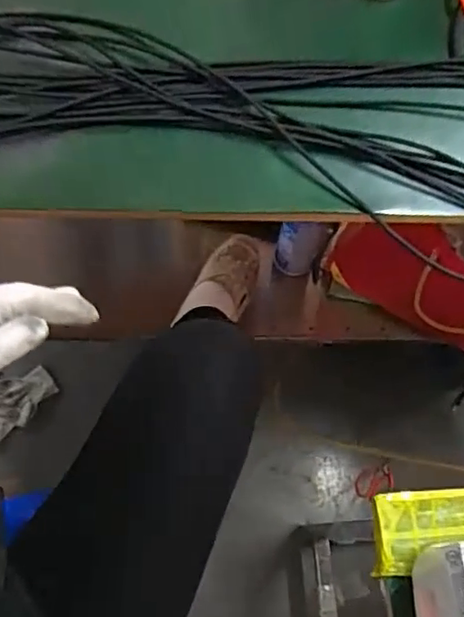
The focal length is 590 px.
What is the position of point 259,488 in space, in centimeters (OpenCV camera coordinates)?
(5.8, 38.2, 121.3)

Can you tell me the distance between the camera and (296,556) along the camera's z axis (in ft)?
3.762

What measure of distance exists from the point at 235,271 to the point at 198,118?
1.367 feet

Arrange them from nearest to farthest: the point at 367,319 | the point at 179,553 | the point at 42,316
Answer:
the point at 42,316 → the point at 179,553 → the point at 367,319

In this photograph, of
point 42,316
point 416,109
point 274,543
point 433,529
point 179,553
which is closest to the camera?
point 42,316

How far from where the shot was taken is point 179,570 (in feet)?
1.597

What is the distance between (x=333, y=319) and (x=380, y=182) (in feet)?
1.547

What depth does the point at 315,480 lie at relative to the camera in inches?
47.68

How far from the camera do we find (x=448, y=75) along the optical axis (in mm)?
555

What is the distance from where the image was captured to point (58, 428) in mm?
1203

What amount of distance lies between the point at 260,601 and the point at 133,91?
0.996 m

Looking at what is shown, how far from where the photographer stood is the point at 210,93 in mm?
536

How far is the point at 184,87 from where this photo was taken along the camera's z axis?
1.761ft

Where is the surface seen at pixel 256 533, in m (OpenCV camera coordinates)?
(0.050, 0.469, 1.182)

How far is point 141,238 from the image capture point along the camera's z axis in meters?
0.895

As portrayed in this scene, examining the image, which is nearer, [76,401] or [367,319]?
[367,319]

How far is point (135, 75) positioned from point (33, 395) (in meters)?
0.861

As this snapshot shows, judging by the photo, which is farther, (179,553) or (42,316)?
(179,553)

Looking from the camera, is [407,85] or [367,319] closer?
[407,85]

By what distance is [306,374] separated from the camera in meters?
1.286

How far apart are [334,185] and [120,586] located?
0.380m

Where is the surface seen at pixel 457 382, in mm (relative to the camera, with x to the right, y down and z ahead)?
(466, 160, 1234)

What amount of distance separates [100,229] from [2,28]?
35.7 centimetres
